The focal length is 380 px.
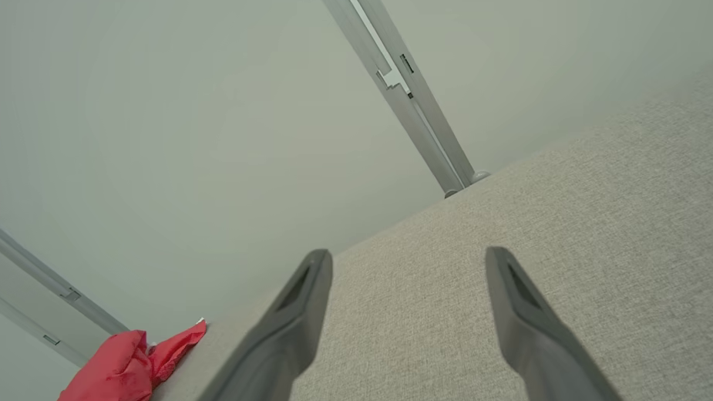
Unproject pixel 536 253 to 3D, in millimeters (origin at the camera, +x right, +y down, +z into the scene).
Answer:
(137, 40, 275)

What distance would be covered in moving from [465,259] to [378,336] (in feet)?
0.328

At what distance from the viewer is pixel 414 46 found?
2.140ft

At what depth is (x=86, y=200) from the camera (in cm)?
90.2

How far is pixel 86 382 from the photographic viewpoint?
497 millimetres

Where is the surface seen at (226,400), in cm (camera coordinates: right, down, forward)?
(-2.3, 3.5, 6.5)

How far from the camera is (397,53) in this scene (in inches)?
26.03

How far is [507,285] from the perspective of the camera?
89 millimetres

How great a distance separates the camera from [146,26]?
695 mm

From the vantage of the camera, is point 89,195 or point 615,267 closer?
point 615,267

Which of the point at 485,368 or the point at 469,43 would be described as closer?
the point at 485,368

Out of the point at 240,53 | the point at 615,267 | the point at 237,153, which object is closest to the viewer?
the point at 615,267

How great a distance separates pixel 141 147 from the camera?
81.4cm

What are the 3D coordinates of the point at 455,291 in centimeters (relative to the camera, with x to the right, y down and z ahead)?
(8.0, 7.3, 29.5)

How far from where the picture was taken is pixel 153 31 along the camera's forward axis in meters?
0.697

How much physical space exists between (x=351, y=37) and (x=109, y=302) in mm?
946

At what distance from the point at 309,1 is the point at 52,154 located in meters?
0.646

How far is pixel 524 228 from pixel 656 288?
0.386 feet

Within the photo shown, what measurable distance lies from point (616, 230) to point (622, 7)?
50.9 cm

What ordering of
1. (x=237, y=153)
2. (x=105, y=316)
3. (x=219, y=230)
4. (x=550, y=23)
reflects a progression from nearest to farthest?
(x=550, y=23)
(x=237, y=153)
(x=219, y=230)
(x=105, y=316)

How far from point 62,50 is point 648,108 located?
91.8cm

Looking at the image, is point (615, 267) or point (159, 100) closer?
point (615, 267)

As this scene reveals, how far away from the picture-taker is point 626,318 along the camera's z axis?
0.193 meters
